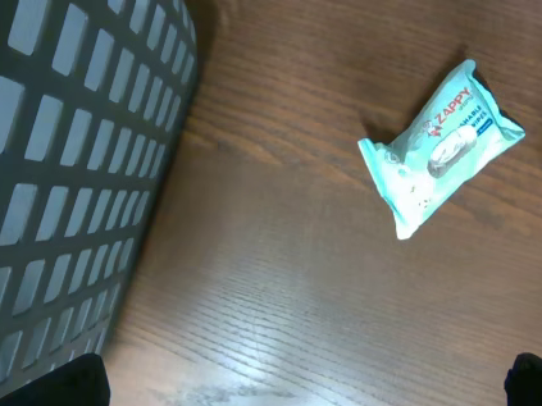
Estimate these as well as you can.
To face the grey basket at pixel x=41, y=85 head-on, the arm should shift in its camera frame up.
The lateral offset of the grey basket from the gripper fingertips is 10.0 cm left.
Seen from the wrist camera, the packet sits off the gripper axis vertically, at 0.4 cm up.
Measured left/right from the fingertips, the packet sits 11.2 cm right.
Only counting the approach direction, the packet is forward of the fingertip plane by 22.8 cm.
